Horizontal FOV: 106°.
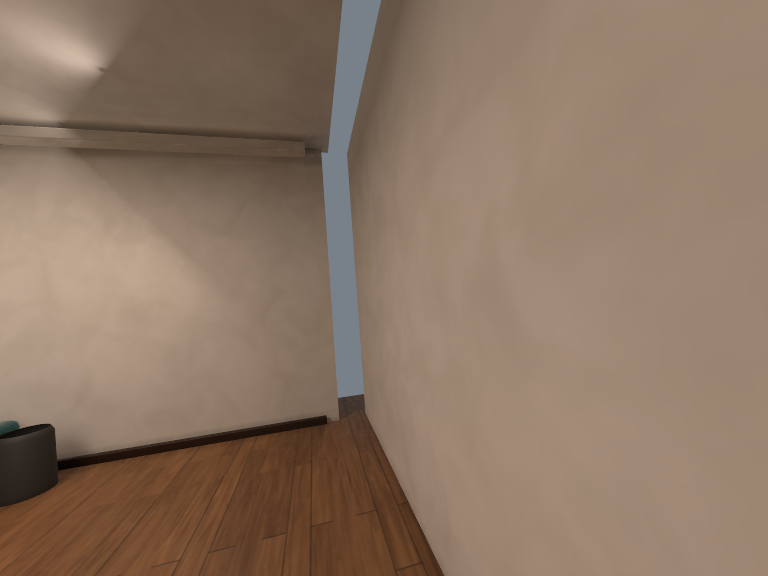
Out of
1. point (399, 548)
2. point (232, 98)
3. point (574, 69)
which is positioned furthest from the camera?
point (232, 98)

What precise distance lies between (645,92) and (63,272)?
12.994 ft

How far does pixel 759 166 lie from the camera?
32.5cm

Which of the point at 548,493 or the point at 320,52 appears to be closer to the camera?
the point at 548,493

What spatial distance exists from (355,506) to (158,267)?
2.73 metres

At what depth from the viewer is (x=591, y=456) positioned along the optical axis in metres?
0.55

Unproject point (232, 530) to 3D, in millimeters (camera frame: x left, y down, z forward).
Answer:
(872, 1396, 1666)

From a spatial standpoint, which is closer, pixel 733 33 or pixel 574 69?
pixel 733 33

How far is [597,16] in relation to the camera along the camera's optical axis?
1.602ft

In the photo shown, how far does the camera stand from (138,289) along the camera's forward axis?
275.4cm

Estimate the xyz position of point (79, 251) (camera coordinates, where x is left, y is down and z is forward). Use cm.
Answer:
(280.0, -33.6, 266.1)

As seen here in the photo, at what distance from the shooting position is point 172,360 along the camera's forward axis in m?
2.79

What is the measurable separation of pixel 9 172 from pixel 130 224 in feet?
3.33

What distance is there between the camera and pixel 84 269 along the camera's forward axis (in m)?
2.66

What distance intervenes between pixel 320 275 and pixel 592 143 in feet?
9.39

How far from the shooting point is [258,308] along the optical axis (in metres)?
3.00

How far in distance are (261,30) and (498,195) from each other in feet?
6.66

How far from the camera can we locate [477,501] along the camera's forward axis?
0.98 m

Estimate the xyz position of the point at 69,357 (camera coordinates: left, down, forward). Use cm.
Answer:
(282.4, 62.4, 259.8)

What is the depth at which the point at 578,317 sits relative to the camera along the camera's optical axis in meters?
0.56

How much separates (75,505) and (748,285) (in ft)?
11.17

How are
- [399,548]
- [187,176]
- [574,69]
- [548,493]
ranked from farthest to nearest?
1. [187,176]
2. [399,548]
3. [548,493]
4. [574,69]

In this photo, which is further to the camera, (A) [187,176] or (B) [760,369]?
(A) [187,176]
